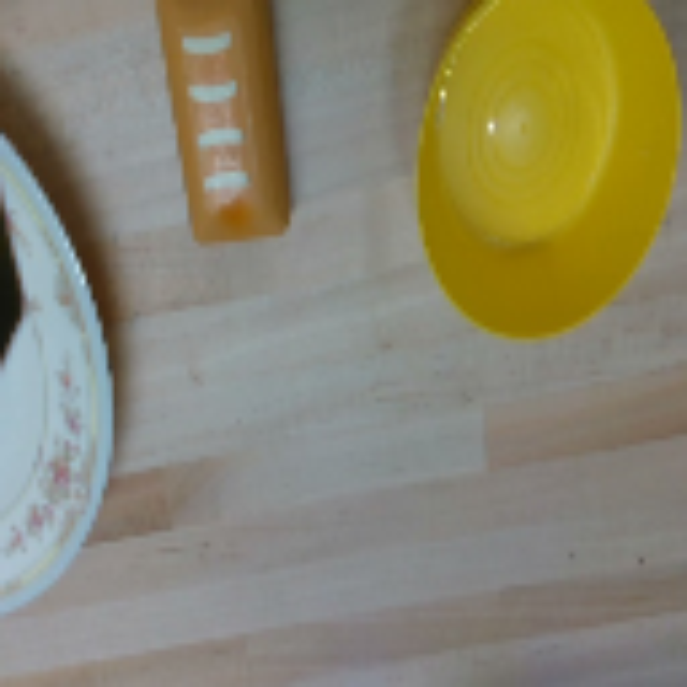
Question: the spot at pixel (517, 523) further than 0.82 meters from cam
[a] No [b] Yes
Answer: [a] No

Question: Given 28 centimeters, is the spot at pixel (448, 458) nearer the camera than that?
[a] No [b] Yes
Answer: [a] No

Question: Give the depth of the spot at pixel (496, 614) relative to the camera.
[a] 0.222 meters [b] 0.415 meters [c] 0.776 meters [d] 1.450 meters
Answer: [b] 0.415 meters

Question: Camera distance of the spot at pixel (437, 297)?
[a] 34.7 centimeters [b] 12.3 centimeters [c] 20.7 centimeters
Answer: [a] 34.7 centimeters

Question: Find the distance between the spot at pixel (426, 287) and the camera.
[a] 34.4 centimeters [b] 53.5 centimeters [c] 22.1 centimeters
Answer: [a] 34.4 centimeters

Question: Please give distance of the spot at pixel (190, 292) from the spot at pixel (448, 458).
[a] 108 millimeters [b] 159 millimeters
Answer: [b] 159 millimeters

